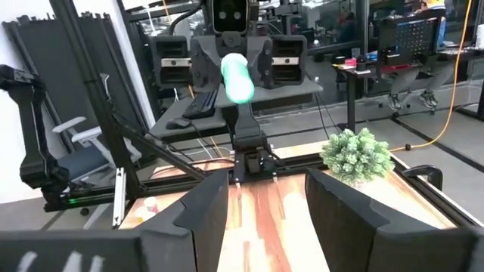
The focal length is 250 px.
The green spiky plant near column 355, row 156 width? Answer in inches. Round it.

5in.

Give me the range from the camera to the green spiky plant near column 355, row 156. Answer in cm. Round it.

52cm.

